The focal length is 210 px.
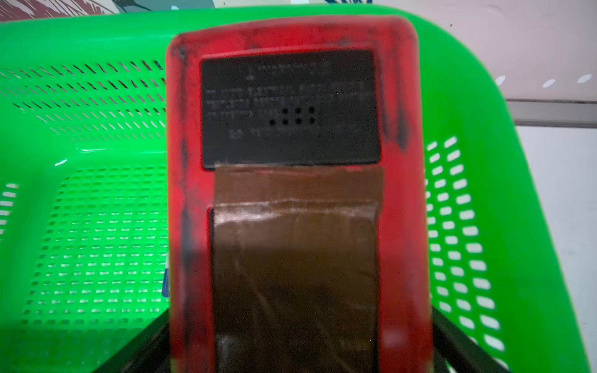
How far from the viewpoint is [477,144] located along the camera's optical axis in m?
0.11

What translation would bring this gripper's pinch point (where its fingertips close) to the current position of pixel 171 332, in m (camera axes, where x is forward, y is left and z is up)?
(-0.033, 0.039, 0.010)

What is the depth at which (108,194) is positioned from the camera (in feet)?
0.61

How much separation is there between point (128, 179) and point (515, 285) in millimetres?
277

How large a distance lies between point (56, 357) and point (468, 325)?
0.941 feet

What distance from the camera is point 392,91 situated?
0.06 meters

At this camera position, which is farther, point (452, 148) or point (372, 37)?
point (452, 148)

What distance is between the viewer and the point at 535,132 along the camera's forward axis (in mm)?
193

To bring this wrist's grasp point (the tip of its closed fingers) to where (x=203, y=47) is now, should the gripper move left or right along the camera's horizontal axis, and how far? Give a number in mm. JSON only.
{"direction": "left", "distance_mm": 29}

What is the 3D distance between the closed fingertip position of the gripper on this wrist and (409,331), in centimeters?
4.8

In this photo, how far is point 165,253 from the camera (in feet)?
0.56

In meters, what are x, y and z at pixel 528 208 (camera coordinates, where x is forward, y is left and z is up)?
(0.094, -0.104, -0.010)

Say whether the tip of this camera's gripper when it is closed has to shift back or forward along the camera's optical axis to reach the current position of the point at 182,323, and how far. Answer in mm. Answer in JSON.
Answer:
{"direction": "back", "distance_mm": 33}

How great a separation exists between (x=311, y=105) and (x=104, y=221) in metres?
0.22

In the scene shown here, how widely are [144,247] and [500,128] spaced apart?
0.25 m

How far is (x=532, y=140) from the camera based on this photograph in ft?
0.63

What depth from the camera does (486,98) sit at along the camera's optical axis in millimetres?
103

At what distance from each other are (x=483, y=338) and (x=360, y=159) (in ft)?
0.41

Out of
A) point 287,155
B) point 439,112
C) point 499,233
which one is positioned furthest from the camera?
point 439,112

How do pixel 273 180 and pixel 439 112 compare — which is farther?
pixel 439 112

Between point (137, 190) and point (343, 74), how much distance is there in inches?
8.06

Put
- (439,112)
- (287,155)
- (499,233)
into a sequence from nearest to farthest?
(287,155) → (499,233) → (439,112)

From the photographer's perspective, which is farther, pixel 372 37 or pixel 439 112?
pixel 439 112

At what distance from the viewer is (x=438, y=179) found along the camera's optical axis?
143mm

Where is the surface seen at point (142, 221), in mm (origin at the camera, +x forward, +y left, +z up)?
(181, 136, -30)

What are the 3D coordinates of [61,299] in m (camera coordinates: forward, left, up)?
(0.168, 0.191, -0.086)

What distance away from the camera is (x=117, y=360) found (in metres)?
0.06
